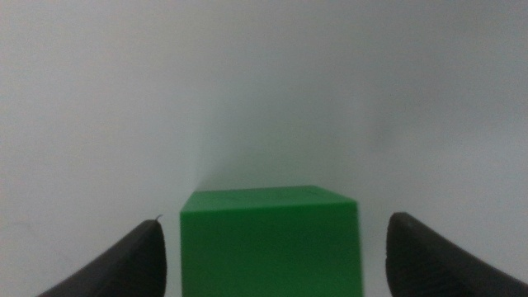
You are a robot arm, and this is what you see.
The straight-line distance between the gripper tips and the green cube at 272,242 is 0.3 inches.
